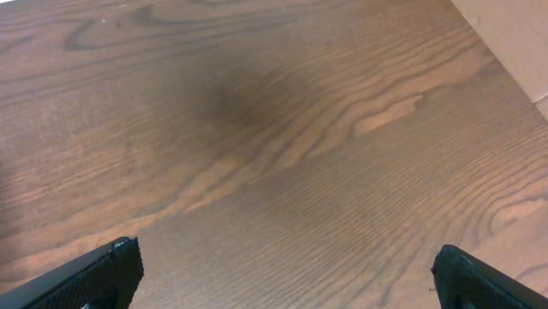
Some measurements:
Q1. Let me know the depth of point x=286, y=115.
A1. Maybe 39.2 centimeters.

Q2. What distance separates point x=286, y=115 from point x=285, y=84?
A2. About 4.5 centimeters.

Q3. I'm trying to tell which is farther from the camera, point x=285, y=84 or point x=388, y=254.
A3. Point x=285, y=84 is further.

